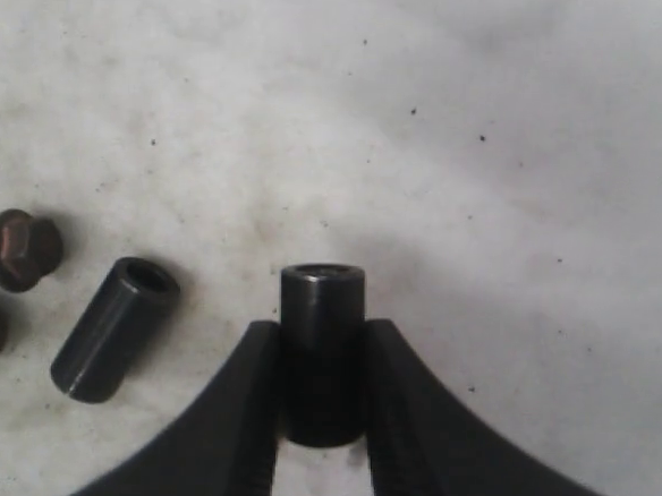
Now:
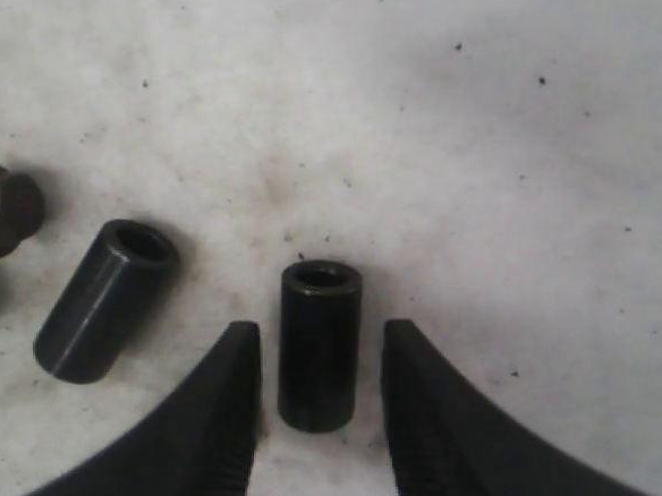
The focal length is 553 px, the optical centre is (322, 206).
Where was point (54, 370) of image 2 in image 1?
[69, 391]
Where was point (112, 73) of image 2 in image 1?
[125, 133]
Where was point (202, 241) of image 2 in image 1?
[199, 276]
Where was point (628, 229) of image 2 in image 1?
[560, 260]
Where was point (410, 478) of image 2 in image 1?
on the gripper
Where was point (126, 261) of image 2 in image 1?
[135, 292]
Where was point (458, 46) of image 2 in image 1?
[413, 111]
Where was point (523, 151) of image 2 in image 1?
[470, 195]
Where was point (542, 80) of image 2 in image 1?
[482, 138]
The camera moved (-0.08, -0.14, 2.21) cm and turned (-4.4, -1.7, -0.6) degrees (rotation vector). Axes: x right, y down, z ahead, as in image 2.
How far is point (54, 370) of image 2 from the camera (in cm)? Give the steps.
In image 1: (69, 391)
Lens distortion: small
Without the rotation = (69, 391) rotated by (4.4, 1.7, 0.6) degrees = (92, 340)
Disparity in x = 92 - 54 = 38 px
Pixels from centre = 92 - 322 = -230 px
Depth = (focal length * move right - pixels from centre * move ahead) / disparity = (553 * (-0.08) - (-230) * 2.21) / 38 = (-44.24 - (-508.3)) / 38 = 464.06 / 38 = 12.2 cm
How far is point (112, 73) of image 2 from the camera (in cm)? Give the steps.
In image 1: (125, 133)
Lens distortion: small
Without the rotation = (125, 133) rotated by (4.4, 1.7, 0.6) degrees = (142, 88)
Disparity in x = 142 - 112 = 30 px
Pixels from centre = 142 - 322 = -180 px
Depth = (focal length * move right - pixels from centre * move ahead) / disparity = (553 * (-0.08) - (-180) * 2.21) / 30 = (-44.24 - (-397.8)) / 30 = 353.56 / 30 = 11.8 cm
